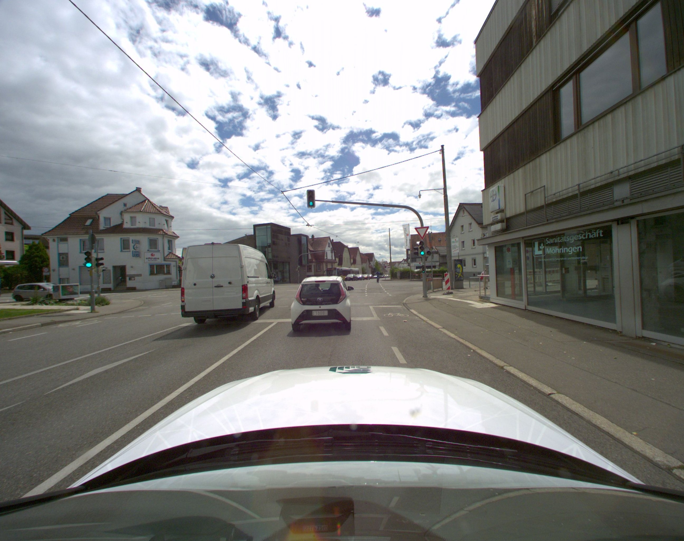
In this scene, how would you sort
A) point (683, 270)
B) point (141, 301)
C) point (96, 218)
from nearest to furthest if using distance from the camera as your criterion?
point (683, 270) → point (141, 301) → point (96, 218)

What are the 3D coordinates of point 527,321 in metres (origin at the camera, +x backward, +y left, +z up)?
(-6.81, -4.80, -1.38)

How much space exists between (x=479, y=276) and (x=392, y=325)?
5.96 m

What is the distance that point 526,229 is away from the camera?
7.53 metres

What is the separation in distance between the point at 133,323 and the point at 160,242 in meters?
31.0

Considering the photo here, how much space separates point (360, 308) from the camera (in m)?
10.8

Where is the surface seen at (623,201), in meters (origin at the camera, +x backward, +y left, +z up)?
(-5.08, -5.49, 1.33)

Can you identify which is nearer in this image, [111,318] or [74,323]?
[74,323]

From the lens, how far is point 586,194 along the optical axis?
18.7ft

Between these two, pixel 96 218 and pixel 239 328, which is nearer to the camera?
pixel 239 328

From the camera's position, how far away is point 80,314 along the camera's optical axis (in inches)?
495

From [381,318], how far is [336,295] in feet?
8.70

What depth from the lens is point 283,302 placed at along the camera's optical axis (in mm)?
14268

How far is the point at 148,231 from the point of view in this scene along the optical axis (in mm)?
33849

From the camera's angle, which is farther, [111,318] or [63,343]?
[111,318]

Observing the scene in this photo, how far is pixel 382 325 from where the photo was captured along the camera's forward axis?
7.36 metres

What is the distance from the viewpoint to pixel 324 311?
6.56 m

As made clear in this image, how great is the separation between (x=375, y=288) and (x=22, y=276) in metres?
48.9

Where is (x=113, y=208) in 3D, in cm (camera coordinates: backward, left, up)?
(-3394, 3097, 789)

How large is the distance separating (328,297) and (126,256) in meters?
38.6

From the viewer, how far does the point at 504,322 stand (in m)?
6.85

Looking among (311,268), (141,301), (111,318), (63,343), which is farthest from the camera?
(311,268)

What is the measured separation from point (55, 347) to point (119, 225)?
36653mm
